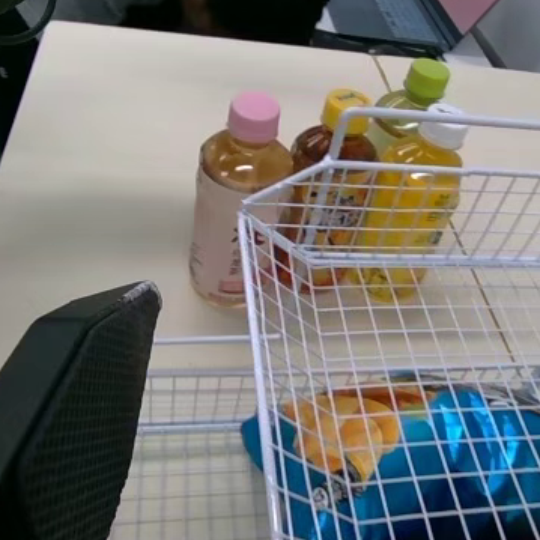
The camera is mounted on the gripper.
Reading the picture as a north-up map, is the laptop @ <429, 8> further south than the white cap @ <445, 136>? no
To make the white cap @ <445, 136>'s bounding box enclose the pink cap @ <251, 118> as well, do you extend it on the left or right side? left
With y measured upward from the image's bottom edge, is the y of the laptop @ <429, 8> less than the y of the white cap @ <445, 136>? no
Would it be false to say the laptop @ <429, 8> is to the right of the pink cap @ <251, 118> from the camera's view? no
Someone ordered these by distance from the lens, farthest first: the laptop @ <429, 8>, then the white cap @ <445, 136>. Is that wrong or correct? correct
